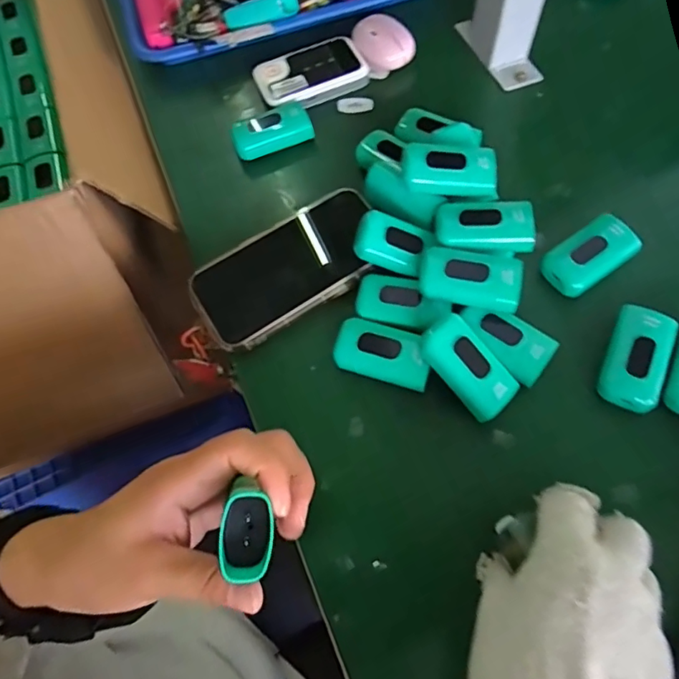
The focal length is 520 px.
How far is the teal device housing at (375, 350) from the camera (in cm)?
35.0
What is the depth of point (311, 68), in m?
0.47
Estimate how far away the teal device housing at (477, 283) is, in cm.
35.5
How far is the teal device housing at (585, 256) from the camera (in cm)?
38.1
